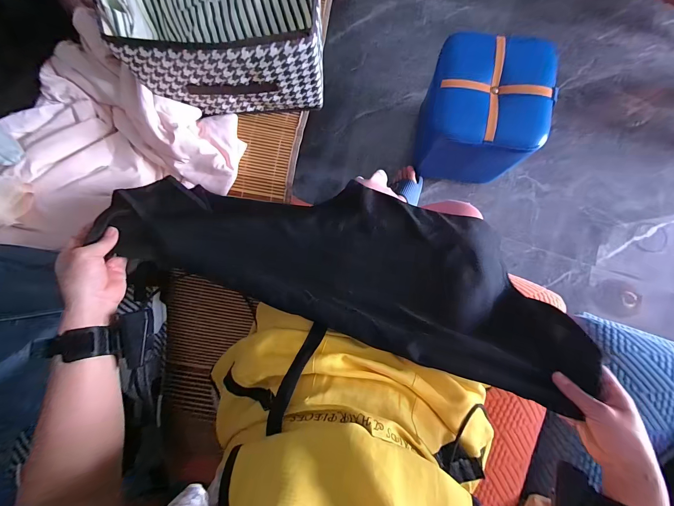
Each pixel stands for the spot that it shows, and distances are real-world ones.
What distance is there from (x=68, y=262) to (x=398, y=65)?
107.6 cm

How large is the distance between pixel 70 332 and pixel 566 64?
1.46 m

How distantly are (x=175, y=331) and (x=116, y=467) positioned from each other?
219 millimetres

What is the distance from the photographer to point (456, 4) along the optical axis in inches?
39.06

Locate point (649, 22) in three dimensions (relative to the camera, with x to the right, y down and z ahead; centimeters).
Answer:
(103.3, -76.3, 95.1)

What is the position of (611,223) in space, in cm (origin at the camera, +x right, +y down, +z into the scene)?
(88.8, -9.4, 93.0)

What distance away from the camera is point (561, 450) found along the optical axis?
1.661ft

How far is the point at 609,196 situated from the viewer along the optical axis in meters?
0.94

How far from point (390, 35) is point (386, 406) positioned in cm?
117.2

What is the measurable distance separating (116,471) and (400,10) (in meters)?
1.41

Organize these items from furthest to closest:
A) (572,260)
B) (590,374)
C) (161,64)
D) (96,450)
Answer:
(572,260)
(161,64)
(590,374)
(96,450)

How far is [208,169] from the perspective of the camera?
52.0 centimetres

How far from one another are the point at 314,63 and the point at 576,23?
43.80 inches

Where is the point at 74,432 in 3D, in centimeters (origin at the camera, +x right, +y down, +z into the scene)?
(-27.6, 18.9, 30.2)

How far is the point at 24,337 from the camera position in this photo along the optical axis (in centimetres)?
41.0

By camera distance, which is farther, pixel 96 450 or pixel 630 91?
pixel 630 91

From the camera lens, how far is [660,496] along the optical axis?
305 mm

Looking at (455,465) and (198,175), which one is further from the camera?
(198,175)

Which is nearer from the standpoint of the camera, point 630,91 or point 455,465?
point 455,465

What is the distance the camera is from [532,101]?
0.69m

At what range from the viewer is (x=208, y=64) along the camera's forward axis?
0.41 meters

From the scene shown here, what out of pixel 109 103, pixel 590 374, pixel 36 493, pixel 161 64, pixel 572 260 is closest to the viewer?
pixel 36 493

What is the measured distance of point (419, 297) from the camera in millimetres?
441
